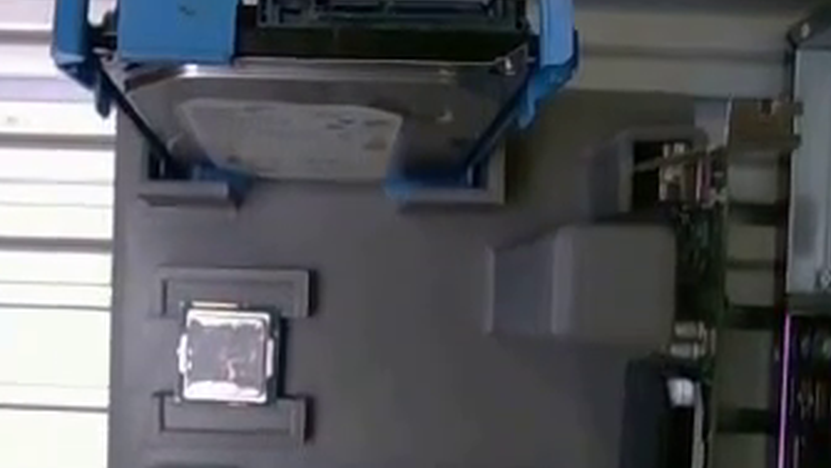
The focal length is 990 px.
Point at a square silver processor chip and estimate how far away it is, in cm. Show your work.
Location: (227, 352)
Edges: (177, 354), (274, 354)
Size in pixels = 274 - 177 = 97 px
True size ≈ 3.5 cm
Distance from the camera = focal length · true size / size in pixels = 990 · 3.5 / 97 = 35.7 cm
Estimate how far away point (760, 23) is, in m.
0.370
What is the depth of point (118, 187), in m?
0.371
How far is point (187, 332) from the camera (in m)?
0.358
